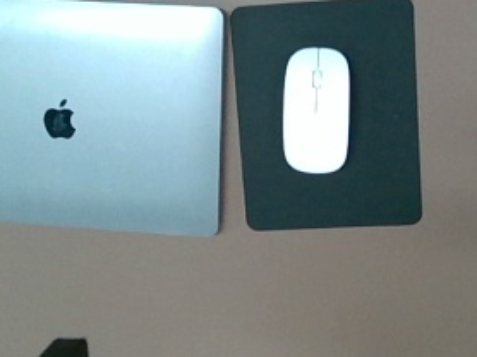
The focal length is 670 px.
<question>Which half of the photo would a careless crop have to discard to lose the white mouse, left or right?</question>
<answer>Right</answer>
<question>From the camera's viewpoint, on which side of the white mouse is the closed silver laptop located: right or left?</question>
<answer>Left</answer>
